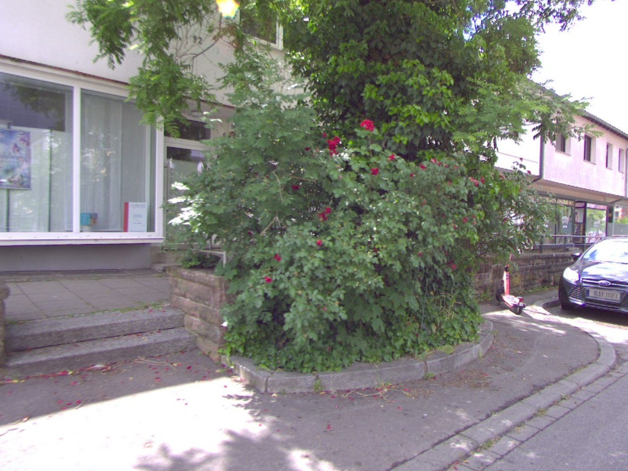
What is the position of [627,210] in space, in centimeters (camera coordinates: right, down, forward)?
(1912, -149, 2761)

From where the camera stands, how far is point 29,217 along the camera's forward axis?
650 centimetres

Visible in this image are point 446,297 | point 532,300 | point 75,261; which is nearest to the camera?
point 446,297

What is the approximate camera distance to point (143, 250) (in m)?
7.82

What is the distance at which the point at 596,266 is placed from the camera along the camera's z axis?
848 cm

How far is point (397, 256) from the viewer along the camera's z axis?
160 inches

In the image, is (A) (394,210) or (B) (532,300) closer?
(A) (394,210)

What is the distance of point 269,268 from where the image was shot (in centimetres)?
414

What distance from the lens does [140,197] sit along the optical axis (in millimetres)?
7857

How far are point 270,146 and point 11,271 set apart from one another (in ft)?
16.9

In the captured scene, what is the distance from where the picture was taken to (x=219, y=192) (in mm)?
4331

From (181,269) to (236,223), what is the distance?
107 centimetres

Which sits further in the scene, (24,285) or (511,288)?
(511,288)

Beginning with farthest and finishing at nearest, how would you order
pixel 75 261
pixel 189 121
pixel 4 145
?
pixel 75 261, pixel 4 145, pixel 189 121

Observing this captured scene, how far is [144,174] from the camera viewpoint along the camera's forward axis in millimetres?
7871

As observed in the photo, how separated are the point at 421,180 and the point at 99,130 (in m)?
5.92

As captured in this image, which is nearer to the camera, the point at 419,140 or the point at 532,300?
the point at 419,140

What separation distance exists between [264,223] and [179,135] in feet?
5.88

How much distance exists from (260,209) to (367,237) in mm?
986

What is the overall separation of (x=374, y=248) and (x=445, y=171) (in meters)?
0.91

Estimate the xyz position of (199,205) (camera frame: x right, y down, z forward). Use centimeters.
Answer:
(-116, -29, 445)

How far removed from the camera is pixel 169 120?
5.30 m

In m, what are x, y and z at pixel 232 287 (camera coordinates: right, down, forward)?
(-0.77, 0.47, 4.14)
